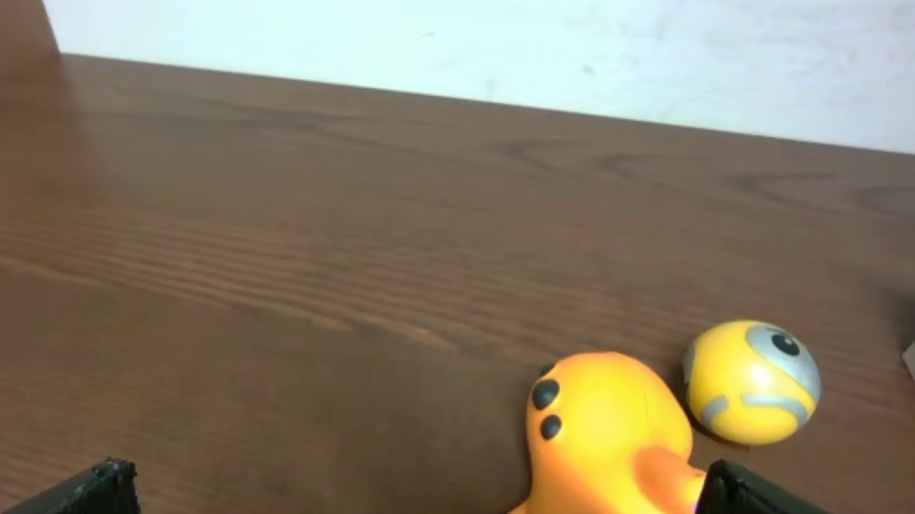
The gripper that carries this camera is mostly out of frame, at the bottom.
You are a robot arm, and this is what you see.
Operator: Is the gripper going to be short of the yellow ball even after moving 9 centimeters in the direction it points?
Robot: Yep
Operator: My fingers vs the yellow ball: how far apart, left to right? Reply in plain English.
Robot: For the fingers to line up with the yellow ball, the hand should shift 15.0 centimeters right.
